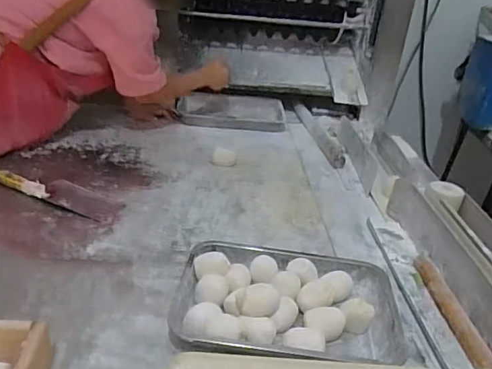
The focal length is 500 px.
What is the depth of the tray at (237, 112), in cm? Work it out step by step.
Edges: (175, 108), (286, 117)
Physical size ≈ 37.5 cm
Size in pixels = √((286 − 175)² + (117 − 108)²) = 111 px
Depth = focal length × physical size / size in pixels = 500 × 37.5 / 111 = 168.9 cm
